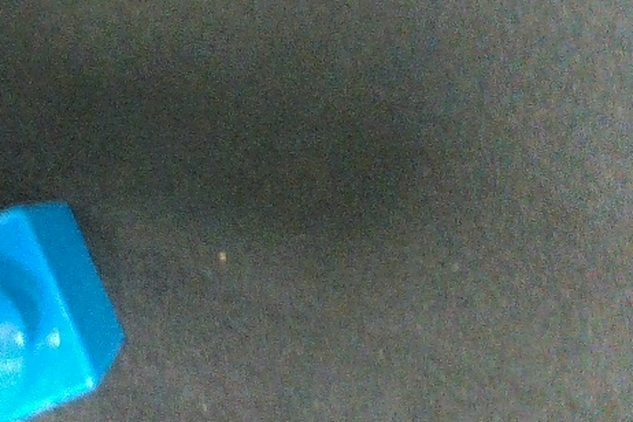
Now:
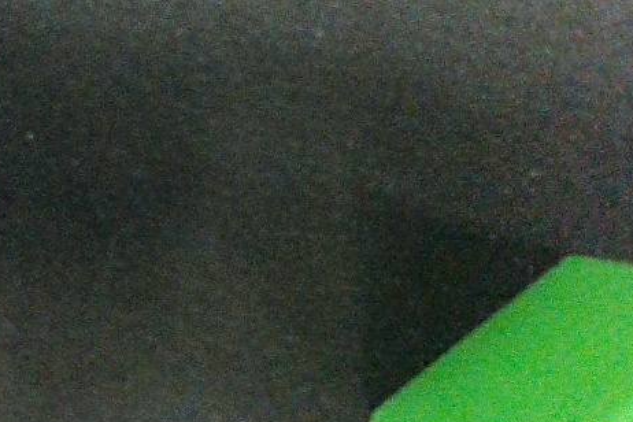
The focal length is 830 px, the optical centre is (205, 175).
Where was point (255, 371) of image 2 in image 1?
out of view
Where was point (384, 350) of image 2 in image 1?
out of view
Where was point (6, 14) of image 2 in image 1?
[193, 336]
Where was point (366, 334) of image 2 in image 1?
out of view
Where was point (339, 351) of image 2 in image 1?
out of view
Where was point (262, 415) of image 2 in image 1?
out of view
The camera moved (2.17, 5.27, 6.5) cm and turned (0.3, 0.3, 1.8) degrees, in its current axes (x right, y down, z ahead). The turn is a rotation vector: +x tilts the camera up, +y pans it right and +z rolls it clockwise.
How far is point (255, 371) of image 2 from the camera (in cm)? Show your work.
In image 1: out of view, so can't triangulate
Estimated depth ≈ 10.1 cm
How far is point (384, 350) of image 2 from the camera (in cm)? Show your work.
In image 1: out of view, so can't triangulate
Estimated depth ≈ 10.1 cm
